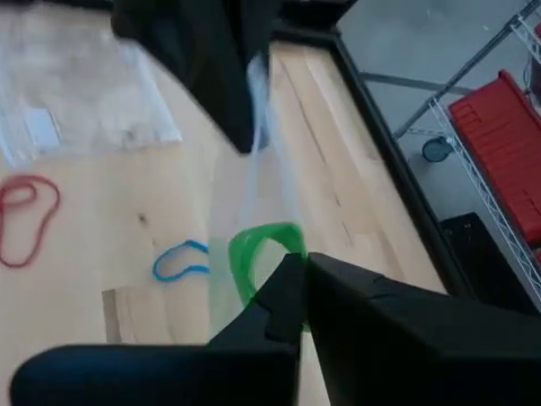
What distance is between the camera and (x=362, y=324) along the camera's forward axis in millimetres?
64

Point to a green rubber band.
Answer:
(264, 261)

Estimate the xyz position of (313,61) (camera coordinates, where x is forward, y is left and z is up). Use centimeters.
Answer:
(55.0, -6.5, 21.3)

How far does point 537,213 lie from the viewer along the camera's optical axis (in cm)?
110.4

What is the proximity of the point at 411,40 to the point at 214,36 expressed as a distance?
2.851 m

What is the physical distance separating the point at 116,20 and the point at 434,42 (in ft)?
10.051

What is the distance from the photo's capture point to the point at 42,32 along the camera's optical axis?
0.371 metres

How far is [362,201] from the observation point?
440 mm

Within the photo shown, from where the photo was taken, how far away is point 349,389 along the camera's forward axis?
6.6 cm

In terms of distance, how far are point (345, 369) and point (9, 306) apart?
265 mm

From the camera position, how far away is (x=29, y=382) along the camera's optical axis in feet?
0.114

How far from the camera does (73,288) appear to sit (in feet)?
0.877

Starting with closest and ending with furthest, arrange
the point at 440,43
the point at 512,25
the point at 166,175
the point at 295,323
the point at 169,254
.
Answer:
1. the point at 295,323
2. the point at 169,254
3. the point at 166,175
4. the point at 512,25
5. the point at 440,43

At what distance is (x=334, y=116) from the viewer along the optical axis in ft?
1.642

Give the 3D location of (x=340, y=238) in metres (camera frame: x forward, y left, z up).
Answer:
(0.397, -0.076, -0.039)

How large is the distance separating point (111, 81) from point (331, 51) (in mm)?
347

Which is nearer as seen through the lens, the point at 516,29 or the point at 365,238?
the point at 365,238
